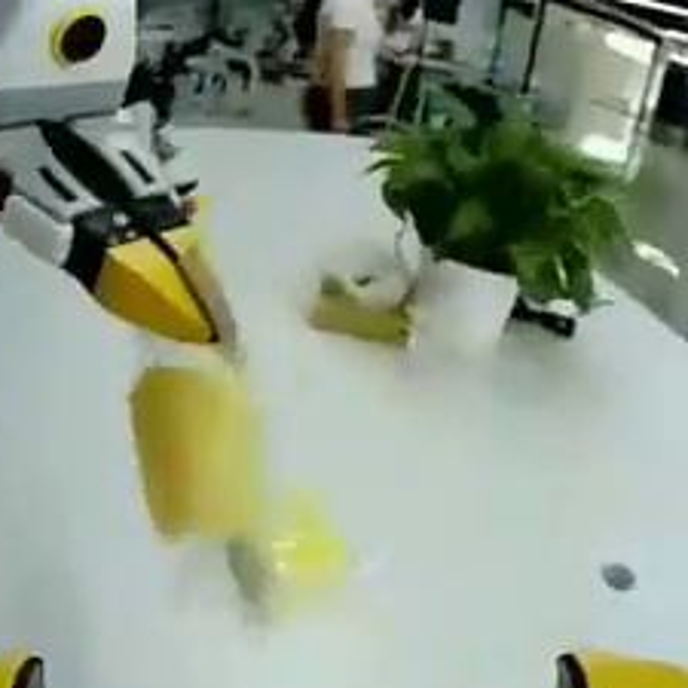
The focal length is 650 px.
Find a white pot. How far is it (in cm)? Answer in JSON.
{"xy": [463, 307], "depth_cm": 86.4}
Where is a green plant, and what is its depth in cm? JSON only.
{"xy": [503, 200], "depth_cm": 75.9}
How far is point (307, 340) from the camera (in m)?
0.86
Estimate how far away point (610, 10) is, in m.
4.49
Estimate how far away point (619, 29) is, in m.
4.49
